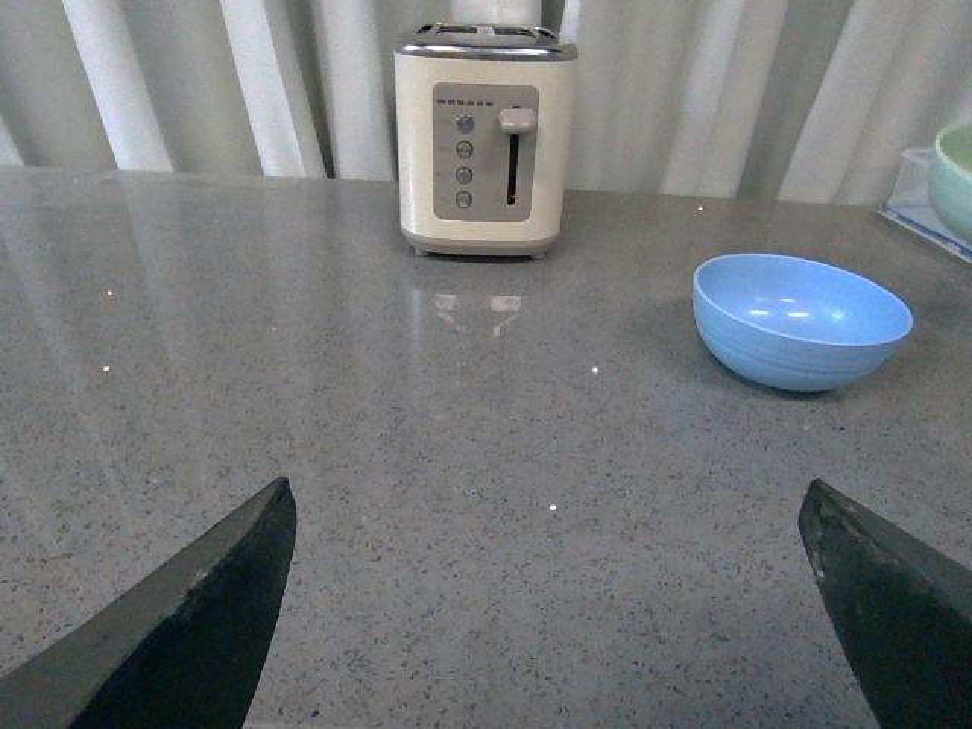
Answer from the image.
the green bowl near x=949, y=175 left or right of hand: right
axial distance tip to the green bowl near x=949, y=175: 334 mm
